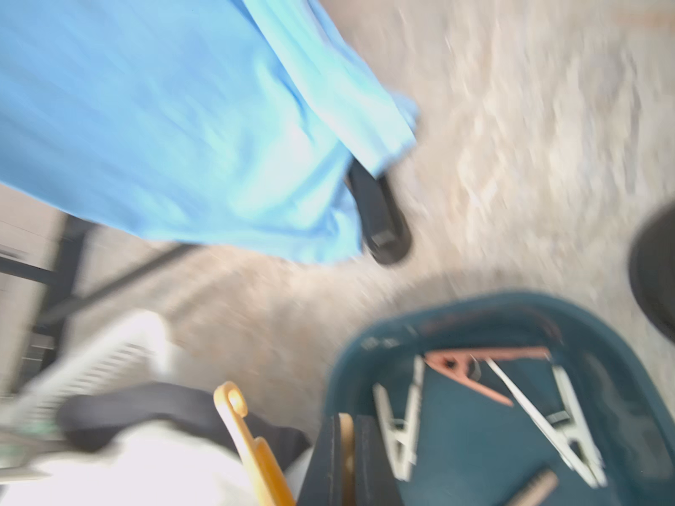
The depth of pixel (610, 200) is 20.5 cm.
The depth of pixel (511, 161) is 25.1 cm.
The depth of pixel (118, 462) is 15.4 cm.
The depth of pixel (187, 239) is 23.9 cm.
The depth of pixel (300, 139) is 27.8 cm.
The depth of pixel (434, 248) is 25.3 cm.
